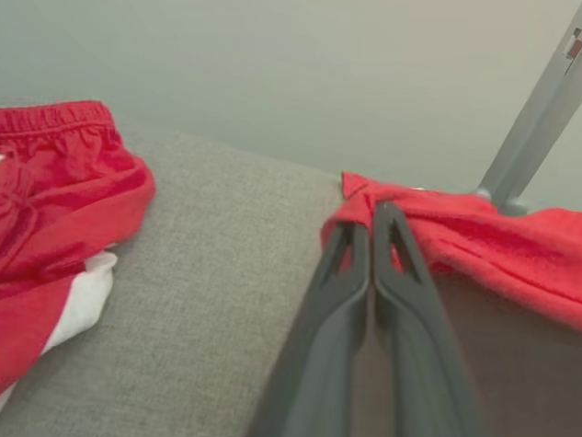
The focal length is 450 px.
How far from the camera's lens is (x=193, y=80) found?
0.621 meters

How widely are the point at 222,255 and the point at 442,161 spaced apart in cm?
48.4

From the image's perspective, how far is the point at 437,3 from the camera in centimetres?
51.8

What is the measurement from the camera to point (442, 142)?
631mm

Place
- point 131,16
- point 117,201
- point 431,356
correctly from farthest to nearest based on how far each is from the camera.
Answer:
point 131,16 → point 117,201 → point 431,356

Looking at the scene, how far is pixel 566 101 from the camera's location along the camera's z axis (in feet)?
1.880

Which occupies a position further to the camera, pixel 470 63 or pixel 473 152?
pixel 473 152

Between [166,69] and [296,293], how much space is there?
471 millimetres

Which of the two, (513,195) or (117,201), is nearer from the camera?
(117,201)

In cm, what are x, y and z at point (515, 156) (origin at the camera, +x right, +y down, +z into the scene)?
(33.7, -9.3, 63.3)

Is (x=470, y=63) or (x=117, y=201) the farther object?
(x=470, y=63)

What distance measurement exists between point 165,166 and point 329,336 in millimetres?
270

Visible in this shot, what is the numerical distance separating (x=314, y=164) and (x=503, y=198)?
1.007 feet

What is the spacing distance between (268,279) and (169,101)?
1.526 ft

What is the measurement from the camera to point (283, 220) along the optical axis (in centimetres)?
29.9

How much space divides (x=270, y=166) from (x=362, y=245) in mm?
279

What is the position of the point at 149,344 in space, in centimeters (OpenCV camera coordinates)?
(-6.1, 5.5, 21.0)

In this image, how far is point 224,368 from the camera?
207mm

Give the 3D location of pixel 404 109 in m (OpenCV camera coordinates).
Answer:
(0.159, -0.153, 0.607)

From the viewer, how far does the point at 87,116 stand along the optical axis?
273 millimetres

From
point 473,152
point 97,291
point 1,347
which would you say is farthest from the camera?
point 473,152

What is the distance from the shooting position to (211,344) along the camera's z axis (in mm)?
215

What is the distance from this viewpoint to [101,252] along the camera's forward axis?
0.230 meters
